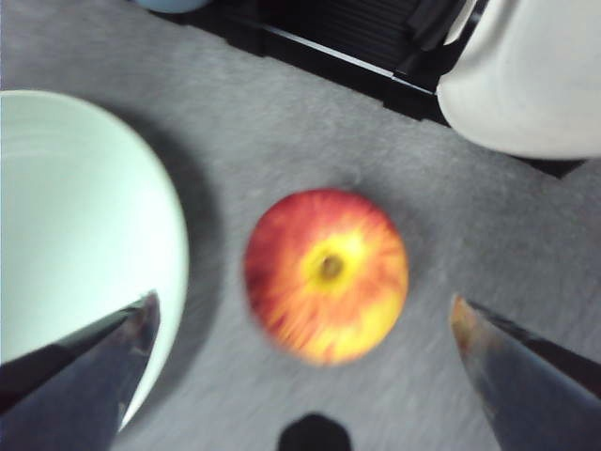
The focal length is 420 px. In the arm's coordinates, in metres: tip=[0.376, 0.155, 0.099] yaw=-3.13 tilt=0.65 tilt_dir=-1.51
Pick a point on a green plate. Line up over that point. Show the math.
Green plate: pixel (76, 243)
Where the gripper would land: (309, 311)
Offset right in the image ≈ -0.131 m
Offset up in the image ≈ 0.042 m
Image right, in the arm's axes = (cos(yaw), sin(yaw)) = (cos(-3.13), sin(-3.13)) = (-1.000, -0.012)
Image up, in the arm's axes = (-sin(yaw), cos(yaw)) = (0.012, -1.000)
Move = offset right × image right + offset up × image up = -0.131 × (-1.000, -0.012) + 0.042 × (0.012, -1.000) = (0.132, -0.040) m
Goal = tip + move = (0.376, 0.155) + (0.132, -0.040) = (0.508, 0.115) m
Length of the move = √(0.132² + (-0.040)²) = 0.138 m
Lined up before the move (within 0.02 m)? 0.138 ≥ 0.02, so no
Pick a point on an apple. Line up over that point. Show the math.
Apple: pixel (326, 276)
Where the gripper would land: (309, 311)
Offset right in the image ≈ 0.006 m
Offset up in the image ≈ 0.014 m
Image right, in the arm's axes = (cos(yaw), sin(yaw)) = (cos(-3.13), sin(-3.13)) = (-1.000, -0.012)
Image up, in the arm's axes = (-sin(yaw), cos(yaw)) = (0.012, -1.000)
Move = offset right × image right + offset up × image up = 0.006 × (-1.000, -0.012) + 0.014 × (0.012, -1.000) = (-0.006, -0.014) m
Goal = tip + move = (0.376, 0.155) + (-0.006, -0.014) = (0.370, 0.141) m
Length of the move = √((-0.006)² + (-0.014)²) = 0.015 m
Lined up before the move (within 0.02 m)? 0.015 < 0.02, so yes
